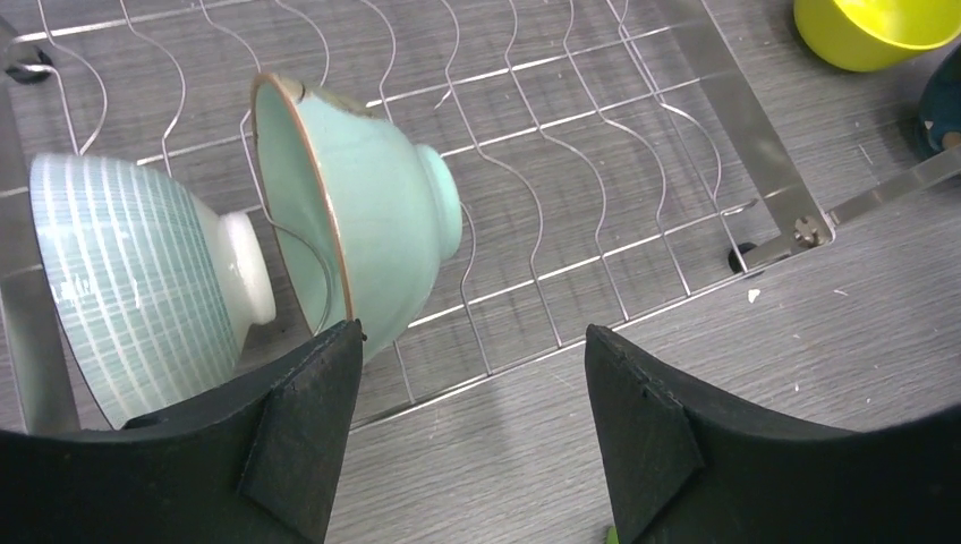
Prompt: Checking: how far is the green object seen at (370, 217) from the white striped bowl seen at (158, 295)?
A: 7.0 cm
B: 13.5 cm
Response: A

